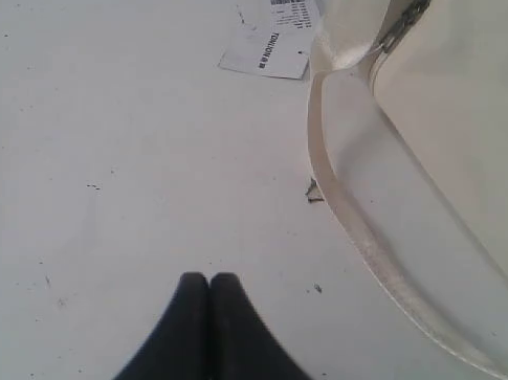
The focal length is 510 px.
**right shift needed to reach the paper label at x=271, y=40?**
Yes

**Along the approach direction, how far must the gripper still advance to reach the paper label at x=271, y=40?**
About 32.9 centimeters

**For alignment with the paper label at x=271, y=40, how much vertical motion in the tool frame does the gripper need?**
Up: 2.6 centimeters

